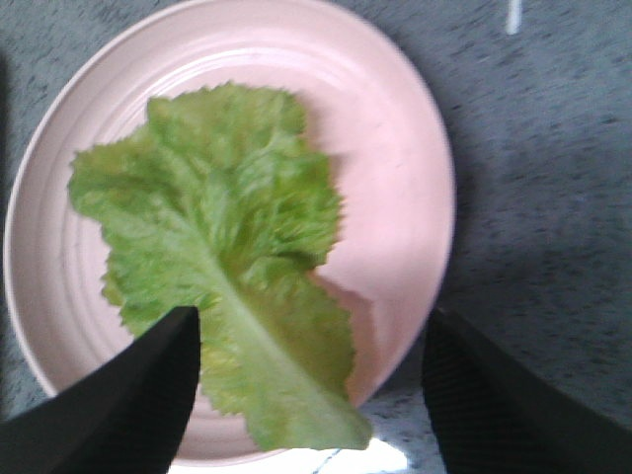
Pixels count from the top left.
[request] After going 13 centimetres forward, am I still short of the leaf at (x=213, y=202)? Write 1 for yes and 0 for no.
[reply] 0
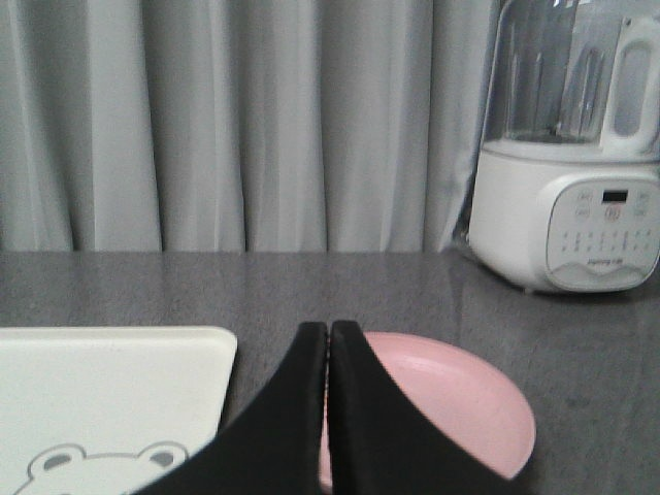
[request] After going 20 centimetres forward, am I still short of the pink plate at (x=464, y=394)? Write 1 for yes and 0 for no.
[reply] 1
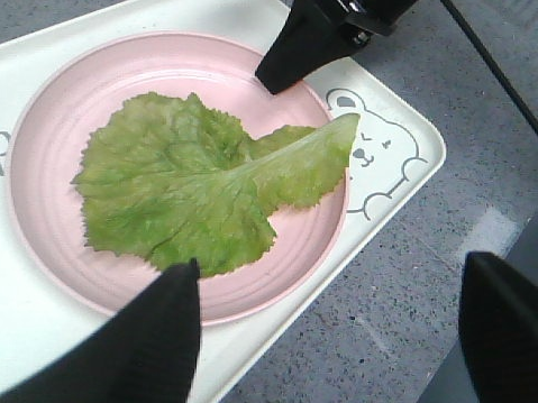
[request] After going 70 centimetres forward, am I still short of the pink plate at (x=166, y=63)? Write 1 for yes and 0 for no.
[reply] 0
